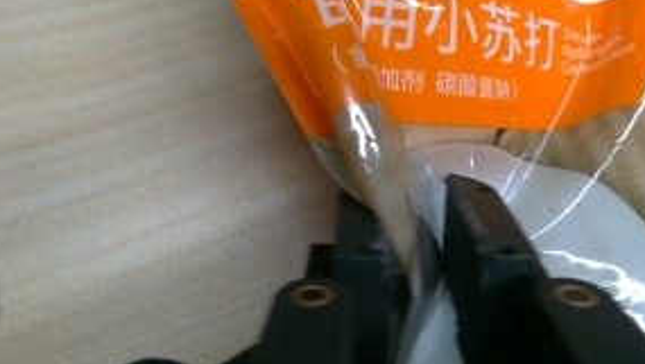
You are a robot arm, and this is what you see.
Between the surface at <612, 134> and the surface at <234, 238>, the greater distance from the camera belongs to the surface at <234, 238>.
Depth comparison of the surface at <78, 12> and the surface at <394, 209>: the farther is the surface at <78, 12>.
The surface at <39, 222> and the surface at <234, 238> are 4.4 centimeters apart.
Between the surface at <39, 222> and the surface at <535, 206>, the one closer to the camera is the surface at <535, 206>.
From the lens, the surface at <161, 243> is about 11.6 centimeters away.
